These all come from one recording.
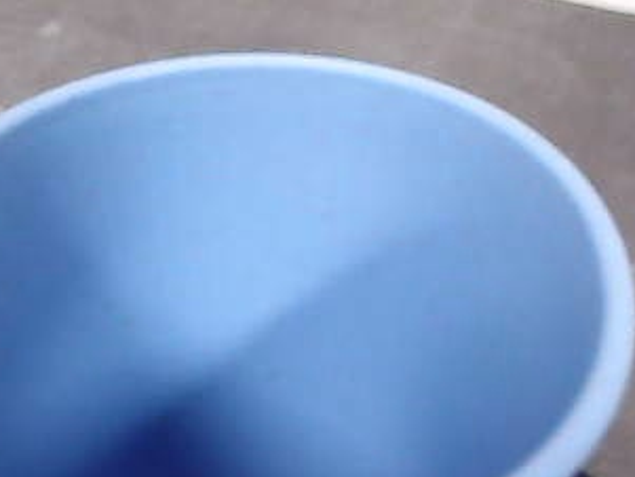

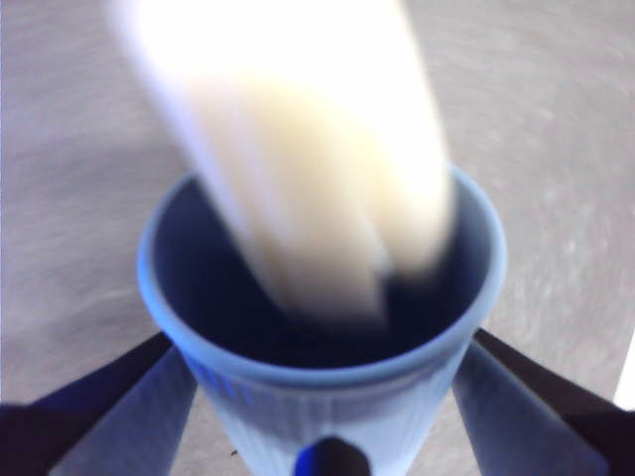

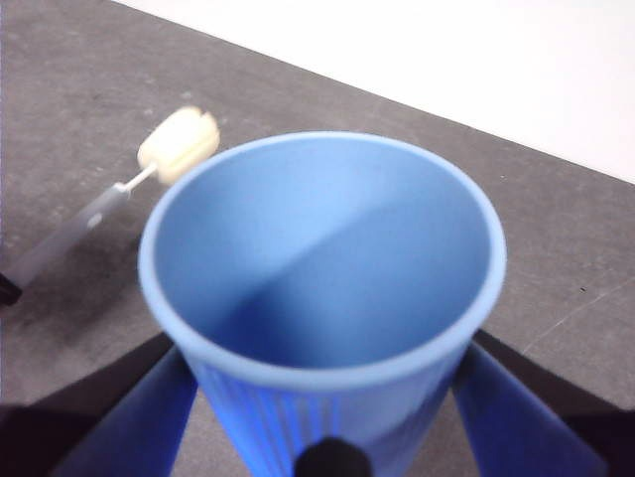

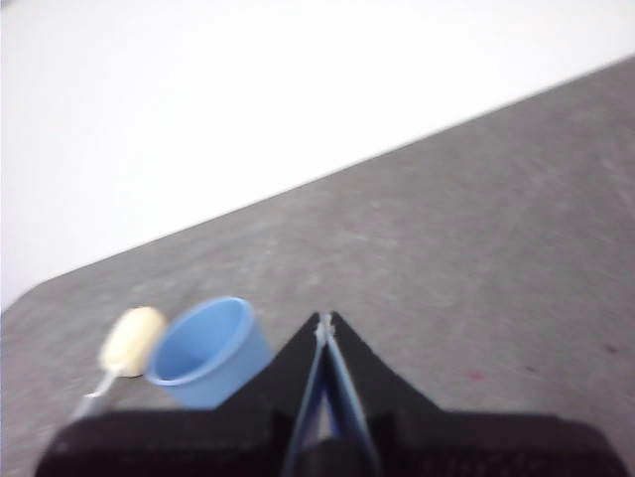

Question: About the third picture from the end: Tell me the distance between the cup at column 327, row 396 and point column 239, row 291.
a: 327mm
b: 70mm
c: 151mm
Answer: b: 70mm

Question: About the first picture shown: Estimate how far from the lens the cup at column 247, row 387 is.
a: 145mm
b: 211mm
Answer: a: 145mm

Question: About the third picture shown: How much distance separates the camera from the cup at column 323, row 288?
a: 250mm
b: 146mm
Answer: b: 146mm

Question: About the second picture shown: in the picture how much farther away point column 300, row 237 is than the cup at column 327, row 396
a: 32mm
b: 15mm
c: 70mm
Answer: c: 70mm

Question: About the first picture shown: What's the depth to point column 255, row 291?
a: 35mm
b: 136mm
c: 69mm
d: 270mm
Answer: b: 136mm

